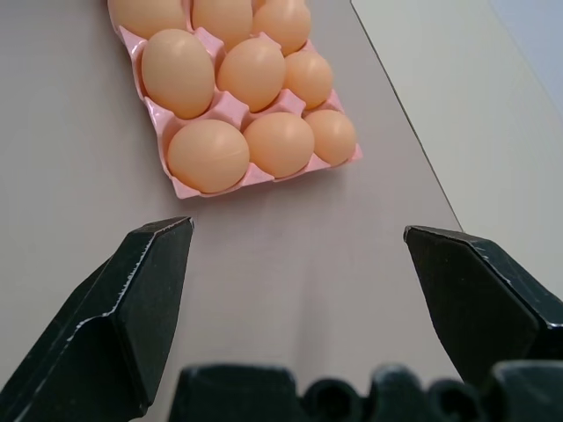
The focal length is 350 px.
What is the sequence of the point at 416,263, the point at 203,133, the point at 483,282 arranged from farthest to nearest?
the point at 203,133, the point at 416,263, the point at 483,282

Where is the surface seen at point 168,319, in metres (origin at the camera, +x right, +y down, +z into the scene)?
(-0.025, 0.025, 0.080)

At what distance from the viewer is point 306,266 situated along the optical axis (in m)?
0.213

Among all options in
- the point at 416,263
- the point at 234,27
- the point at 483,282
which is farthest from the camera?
the point at 234,27

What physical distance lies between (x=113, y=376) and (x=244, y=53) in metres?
0.194

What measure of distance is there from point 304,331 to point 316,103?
0.150 meters

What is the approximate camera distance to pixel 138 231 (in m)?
0.076

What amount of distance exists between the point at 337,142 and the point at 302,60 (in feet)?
0.205

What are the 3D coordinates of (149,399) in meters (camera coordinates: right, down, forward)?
(-0.025, 0.037, 0.067)

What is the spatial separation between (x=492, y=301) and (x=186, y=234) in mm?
76

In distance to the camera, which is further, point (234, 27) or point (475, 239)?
point (234, 27)

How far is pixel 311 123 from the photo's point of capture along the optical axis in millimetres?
224

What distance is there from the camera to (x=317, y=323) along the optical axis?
0.655ft

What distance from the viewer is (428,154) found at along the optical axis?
0.334 metres

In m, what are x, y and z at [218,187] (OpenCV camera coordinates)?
(-0.031, -0.012, 0.186)

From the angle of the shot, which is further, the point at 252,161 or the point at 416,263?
the point at 252,161

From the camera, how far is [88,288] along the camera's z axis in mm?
61

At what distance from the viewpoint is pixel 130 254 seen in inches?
2.67

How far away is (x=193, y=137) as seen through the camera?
17.9cm

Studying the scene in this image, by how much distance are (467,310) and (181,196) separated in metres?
0.138

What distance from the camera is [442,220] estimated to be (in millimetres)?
305

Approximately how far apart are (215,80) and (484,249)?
0.618 feet
